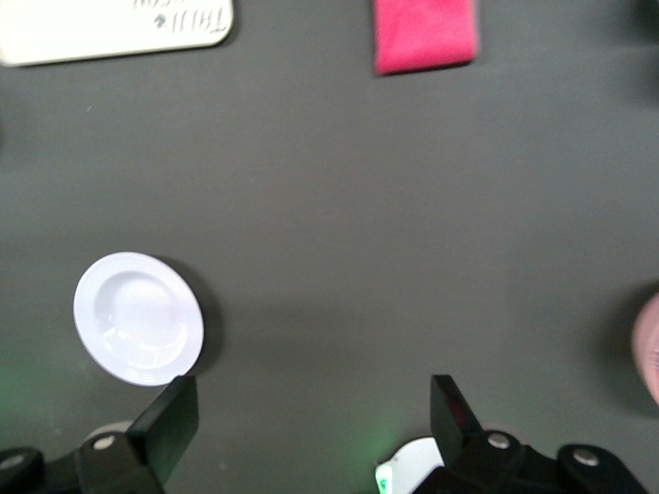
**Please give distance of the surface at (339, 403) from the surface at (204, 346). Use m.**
0.237 m

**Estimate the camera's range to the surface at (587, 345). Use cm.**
54.6 cm

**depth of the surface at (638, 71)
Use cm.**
46.7 cm

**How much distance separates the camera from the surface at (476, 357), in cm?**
57.5 cm

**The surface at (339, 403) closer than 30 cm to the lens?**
no

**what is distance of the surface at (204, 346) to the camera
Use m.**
0.648 m

